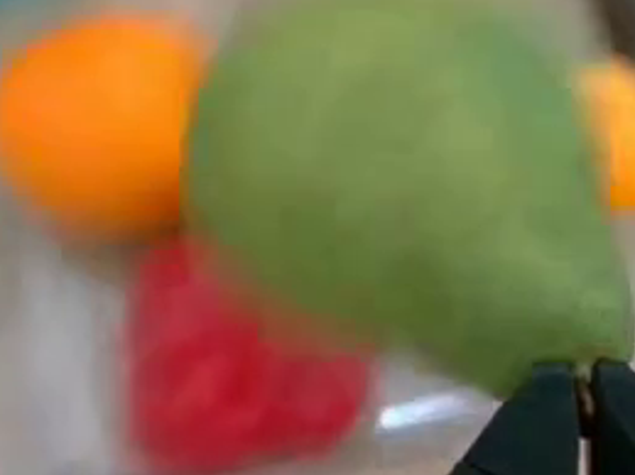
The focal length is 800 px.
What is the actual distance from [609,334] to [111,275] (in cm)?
23.0

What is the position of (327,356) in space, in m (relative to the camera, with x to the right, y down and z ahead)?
(0.003, 0.032, 0.216)

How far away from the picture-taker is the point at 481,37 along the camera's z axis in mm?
123

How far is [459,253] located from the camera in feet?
0.362

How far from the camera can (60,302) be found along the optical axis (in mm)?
301

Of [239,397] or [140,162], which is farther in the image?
[140,162]

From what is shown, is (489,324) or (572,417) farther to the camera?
(489,324)

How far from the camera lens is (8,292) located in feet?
0.987

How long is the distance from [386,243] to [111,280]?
0.205 m

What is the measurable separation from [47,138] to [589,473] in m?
0.196

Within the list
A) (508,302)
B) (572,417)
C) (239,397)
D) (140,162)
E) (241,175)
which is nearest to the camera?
(572,417)

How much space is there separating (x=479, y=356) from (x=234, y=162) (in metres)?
0.049

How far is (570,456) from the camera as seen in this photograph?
0.235ft

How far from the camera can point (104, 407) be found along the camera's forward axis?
28.9 cm

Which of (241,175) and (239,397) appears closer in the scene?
(241,175)

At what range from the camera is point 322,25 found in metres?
0.128

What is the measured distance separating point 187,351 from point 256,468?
0.300 feet

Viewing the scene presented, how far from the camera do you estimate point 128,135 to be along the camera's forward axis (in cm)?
24.5

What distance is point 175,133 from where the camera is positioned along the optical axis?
0.824ft

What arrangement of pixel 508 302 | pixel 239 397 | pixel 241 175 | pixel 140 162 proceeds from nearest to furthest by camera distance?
1. pixel 508 302
2. pixel 241 175
3. pixel 239 397
4. pixel 140 162

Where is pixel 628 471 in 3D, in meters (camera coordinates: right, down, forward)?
(0.030, 0.023, 0.072)

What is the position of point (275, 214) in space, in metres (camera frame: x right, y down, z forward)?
(-0.006, -0.004, 0.127)

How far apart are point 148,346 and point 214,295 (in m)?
0.021
